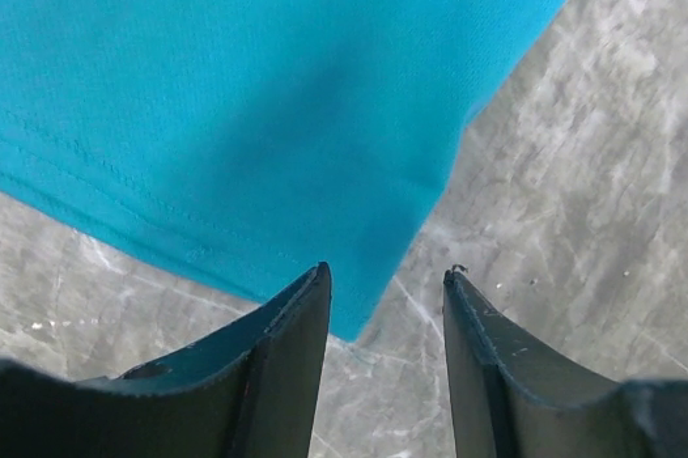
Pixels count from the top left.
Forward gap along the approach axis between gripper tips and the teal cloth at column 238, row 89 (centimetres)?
Along the gripper's pointing direction, the teal cloth at column 238, row 89 lies ahead of the fingertips by 5.4 centimetres.
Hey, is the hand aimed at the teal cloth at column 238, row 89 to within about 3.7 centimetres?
no
